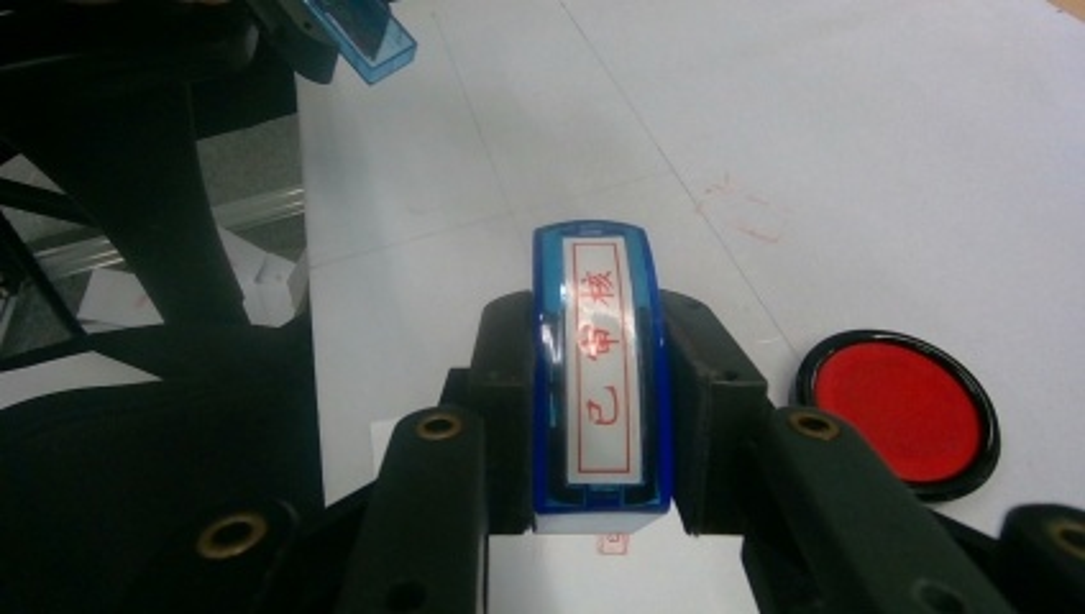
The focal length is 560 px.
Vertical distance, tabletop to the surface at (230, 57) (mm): 48
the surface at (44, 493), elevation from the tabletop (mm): 20
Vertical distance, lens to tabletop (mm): 212
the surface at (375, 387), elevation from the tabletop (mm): 0
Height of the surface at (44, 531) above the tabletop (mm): 18
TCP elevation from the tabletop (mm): 116
